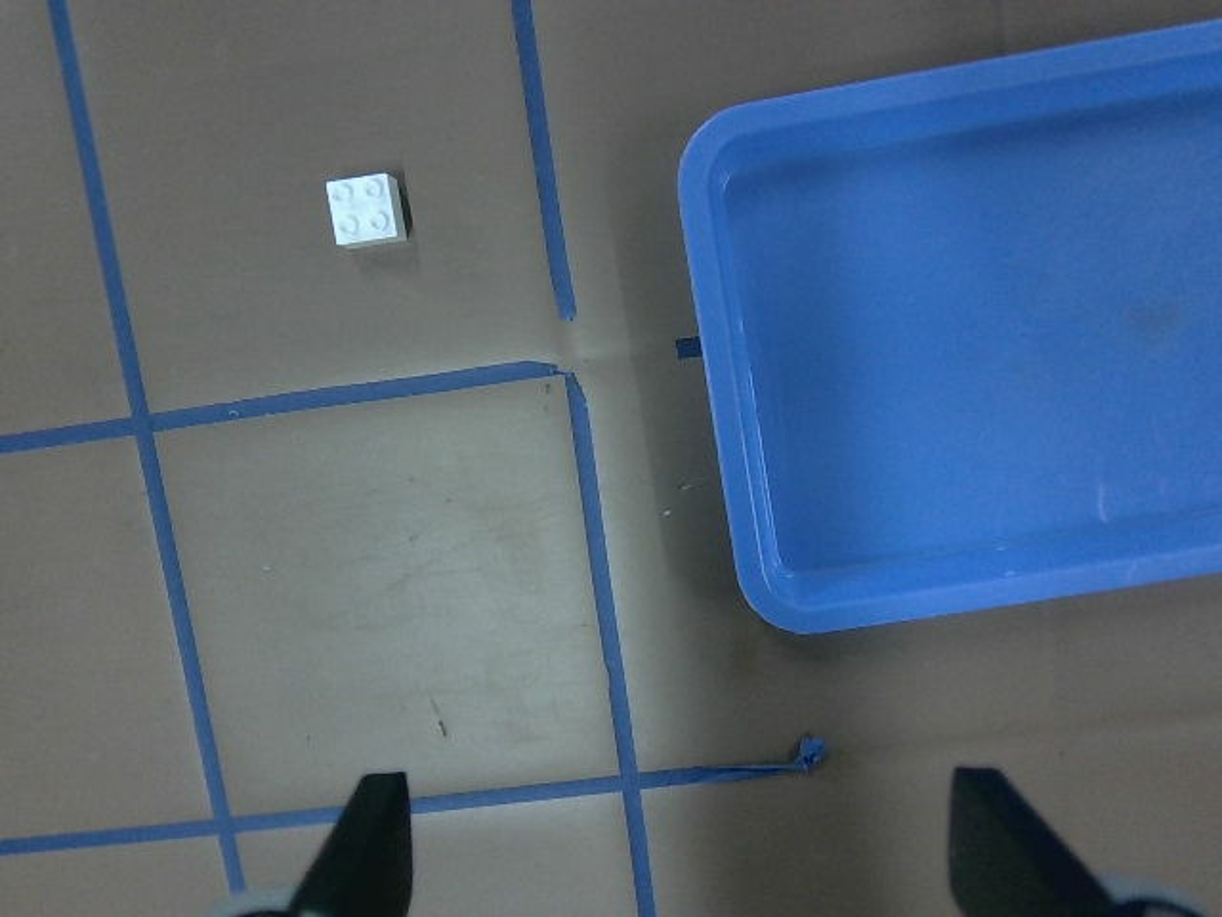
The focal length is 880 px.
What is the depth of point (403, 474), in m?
0.489
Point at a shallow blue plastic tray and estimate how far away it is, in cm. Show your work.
Location: (957, 266)
Edge pixels: (944, 70), (1025, 600)
Size in the image = √((1025 − 944)² + (600 − 70)²) = 536 px
Physical size ≈ 26.2 cm
Distance = focal length × physical size ÷ size in the image = 880 × 26.2 ÷ 536 = 43.0 cm
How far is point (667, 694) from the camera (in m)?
0.498
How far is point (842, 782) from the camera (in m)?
0.500
